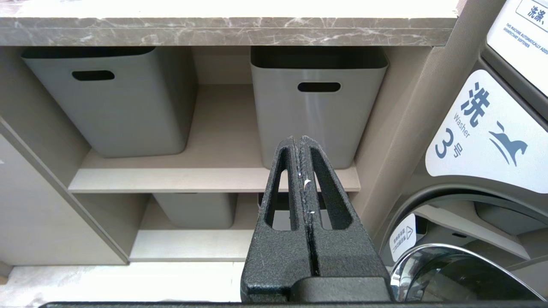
(1) How much larger is the depth of the grey storage bins at [318, 107] than that of pixel [479, 143] in centimetres?
Solution: around 26.4 cm
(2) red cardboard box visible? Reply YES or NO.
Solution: NO
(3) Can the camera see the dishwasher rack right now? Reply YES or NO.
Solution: NO
